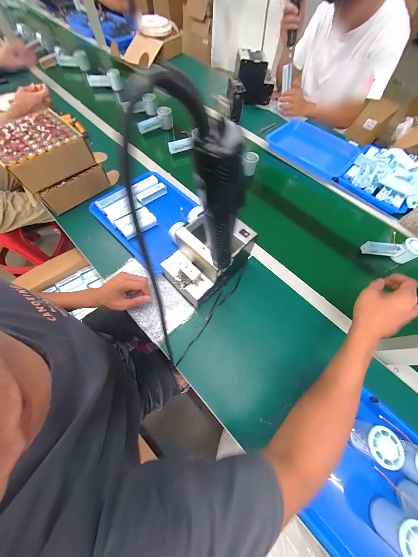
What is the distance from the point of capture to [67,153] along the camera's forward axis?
0.49m

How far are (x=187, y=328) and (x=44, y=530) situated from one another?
0.32m

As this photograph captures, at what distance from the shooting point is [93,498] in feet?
0.45

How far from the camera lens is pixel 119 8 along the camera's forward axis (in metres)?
1.33

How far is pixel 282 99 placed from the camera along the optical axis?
2.668ft

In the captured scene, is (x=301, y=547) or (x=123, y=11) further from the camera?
(x=123, y=11)

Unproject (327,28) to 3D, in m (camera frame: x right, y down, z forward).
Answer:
(0.480, -1.014, 0.724)

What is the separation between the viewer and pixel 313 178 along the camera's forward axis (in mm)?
696

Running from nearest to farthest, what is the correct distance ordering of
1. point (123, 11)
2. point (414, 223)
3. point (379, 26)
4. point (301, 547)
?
point (301, 547) → point (414, 223) → point (379, 26) → point (123, 11)

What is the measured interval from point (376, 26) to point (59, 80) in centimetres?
149.3

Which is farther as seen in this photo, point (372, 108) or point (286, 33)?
point (372, 108)

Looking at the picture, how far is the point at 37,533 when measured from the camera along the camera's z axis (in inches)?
4.48

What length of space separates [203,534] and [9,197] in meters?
1.25

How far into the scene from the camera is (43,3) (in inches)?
54.47

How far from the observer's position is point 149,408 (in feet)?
1.78

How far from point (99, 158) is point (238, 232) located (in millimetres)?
541

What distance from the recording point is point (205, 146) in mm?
115

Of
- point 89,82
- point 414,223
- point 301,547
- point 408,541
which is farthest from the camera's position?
point 89,82

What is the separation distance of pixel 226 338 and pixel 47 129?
710 millimetres

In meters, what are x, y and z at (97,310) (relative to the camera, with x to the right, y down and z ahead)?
(-0.409, 0.117, 0.653)

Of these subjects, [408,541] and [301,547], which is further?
[301,547]

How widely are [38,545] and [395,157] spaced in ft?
3.81

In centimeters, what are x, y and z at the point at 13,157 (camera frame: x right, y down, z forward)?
(-45.7, -28.2, 41.6)
